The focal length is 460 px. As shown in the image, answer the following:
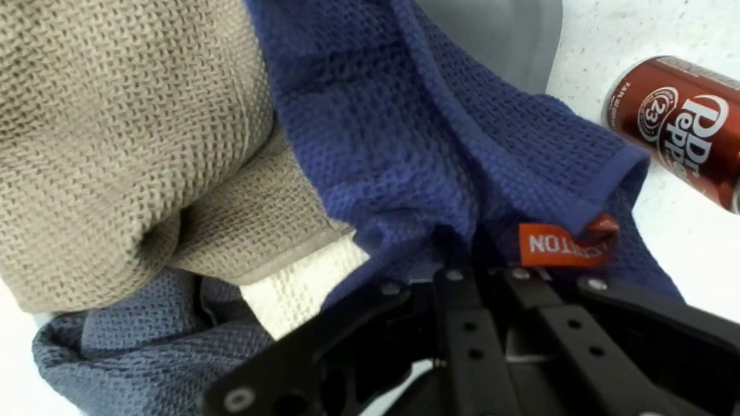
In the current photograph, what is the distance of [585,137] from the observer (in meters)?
0.14

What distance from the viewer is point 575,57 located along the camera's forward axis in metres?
0.26

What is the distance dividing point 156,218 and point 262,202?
0.169 feet

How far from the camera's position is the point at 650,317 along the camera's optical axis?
10.6 centimetres

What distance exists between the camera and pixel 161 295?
24.3 cm

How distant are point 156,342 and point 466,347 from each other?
0.687ft

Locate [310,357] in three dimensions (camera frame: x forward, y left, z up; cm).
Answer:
(9.5, 1.2, -3.1)

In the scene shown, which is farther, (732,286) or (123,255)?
(732,286)

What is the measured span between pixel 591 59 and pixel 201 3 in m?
0.21

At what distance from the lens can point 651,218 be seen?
0.35 meters

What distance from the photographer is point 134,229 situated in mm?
196

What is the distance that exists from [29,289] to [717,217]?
0.46m

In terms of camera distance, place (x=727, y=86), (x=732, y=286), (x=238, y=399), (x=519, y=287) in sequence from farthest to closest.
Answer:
(x=732, y=286), (x=727, y=86), (x=519, y=287), (x=238, y=399)

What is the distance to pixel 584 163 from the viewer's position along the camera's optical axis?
140 millimetres

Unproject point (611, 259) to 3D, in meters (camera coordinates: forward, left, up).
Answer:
(0.132, -0.070, -0.015)

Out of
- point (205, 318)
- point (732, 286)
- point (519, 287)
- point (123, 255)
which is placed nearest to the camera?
point (519, 287)

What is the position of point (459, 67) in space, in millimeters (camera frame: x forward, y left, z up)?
(156, -30, 47)

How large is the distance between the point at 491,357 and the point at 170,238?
0.17 meters

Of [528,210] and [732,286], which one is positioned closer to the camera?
[528,210]

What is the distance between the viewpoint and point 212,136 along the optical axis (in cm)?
20.7

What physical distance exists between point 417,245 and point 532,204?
3.7cm

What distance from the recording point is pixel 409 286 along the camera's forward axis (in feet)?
0.41

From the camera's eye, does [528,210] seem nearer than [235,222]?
Yes
